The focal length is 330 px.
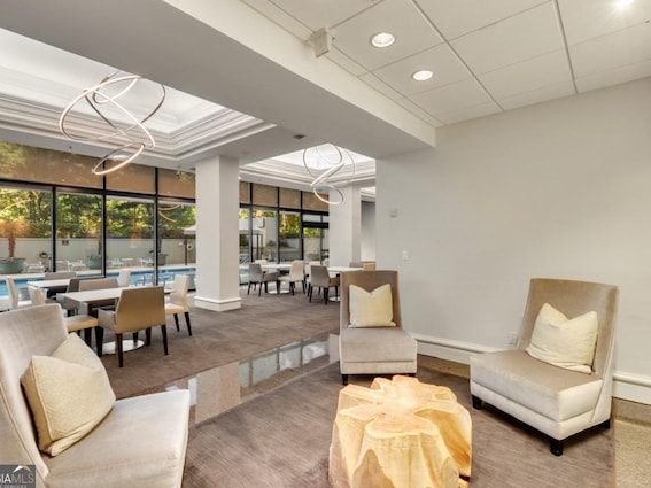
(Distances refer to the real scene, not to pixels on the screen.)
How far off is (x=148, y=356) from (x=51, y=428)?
8.74 ft

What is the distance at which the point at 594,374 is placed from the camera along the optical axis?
2.31 metres

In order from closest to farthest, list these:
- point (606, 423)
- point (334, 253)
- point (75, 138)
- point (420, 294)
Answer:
point (606, 423), point (420, 294), point (75, 138), point (334, 253)

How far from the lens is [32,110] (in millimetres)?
4672

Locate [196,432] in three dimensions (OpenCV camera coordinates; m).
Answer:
(-0.93, 1.36, 2.37)

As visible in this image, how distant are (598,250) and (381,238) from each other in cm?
234

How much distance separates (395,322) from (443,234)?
123cm

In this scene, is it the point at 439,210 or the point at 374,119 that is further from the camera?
the point at 439,210

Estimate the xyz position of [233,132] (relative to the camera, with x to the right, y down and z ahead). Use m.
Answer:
(-1.42, -1.73, 5.10)

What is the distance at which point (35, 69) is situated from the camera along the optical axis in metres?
4.41

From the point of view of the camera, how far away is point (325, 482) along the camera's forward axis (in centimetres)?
186

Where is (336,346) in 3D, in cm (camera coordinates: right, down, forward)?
(16, 135, 433)

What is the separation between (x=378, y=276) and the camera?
12.6ft

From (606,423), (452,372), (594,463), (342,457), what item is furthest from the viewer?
(452,372)

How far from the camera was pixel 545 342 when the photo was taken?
2569mm

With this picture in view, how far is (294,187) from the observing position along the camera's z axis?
32.6 feet

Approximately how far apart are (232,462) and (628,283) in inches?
138

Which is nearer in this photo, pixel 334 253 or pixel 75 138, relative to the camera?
pixel 75 138

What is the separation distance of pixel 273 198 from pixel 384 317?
7.36 m

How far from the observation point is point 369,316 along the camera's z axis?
11.5ft

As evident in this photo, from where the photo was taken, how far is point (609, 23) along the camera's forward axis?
2118 mm

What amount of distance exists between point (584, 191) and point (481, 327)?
170 centimetres

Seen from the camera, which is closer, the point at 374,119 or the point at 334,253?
the point at 374,119
